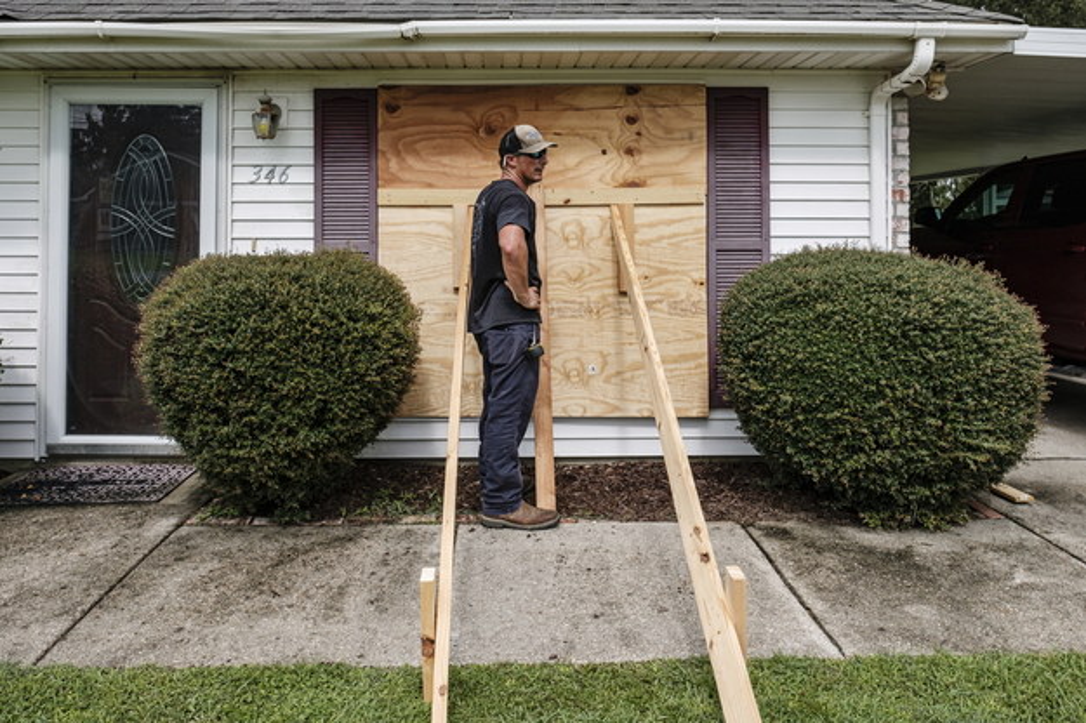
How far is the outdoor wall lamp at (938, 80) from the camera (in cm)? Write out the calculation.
Edge pixels: (935, 64), (939, 102)
Actual size ≈ 24.5 cm
Apparent size = √((939 - 935)² + (102 - 64)²) = 38 px
Focal length ≈ 720 px
Distance from the camera = focal length · actual size / apparent size = 720 · 24.5 / 38 = 464.2 cm
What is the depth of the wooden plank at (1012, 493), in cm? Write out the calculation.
Edge pixels: (992, 485), (1032, 503)
Actual size ≈ 25.6 cm
Apparent size = √((1032 - 992)² + (503 - 485)²) = 44 px
Distance from the camera = focal length · actual size / apparent size = 720 · 25.6 / 44 = 418.9 cm
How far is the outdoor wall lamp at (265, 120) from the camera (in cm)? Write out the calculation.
Edge pixels: (270, 96), (259, 139)
Actual size ≈ 28.8 cm
Apparent size = √((270 - 259)² + (139 - 96)²) = 44 px
Distance from the camera = focal length · actual size / apparent size = 720 · 28.8 / 44 = 471.3 cm
